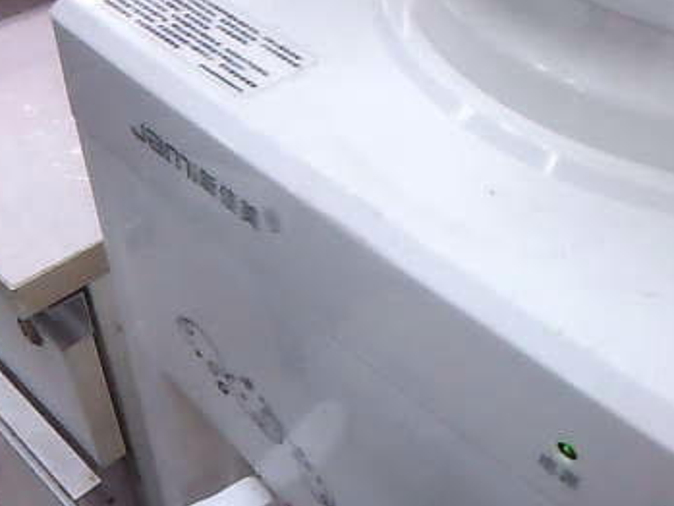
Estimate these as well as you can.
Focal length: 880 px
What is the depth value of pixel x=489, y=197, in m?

Roughly 0.214 meters

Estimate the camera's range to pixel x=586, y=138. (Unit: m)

Roughly 0.223 meters

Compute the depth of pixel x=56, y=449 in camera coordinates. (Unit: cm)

Roughly 63.6 centimeters

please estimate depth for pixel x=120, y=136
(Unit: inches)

Roughly 11.2 inches

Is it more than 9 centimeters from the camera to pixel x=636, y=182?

Yes

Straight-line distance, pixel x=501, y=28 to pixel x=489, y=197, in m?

Roughly 0.053 meters

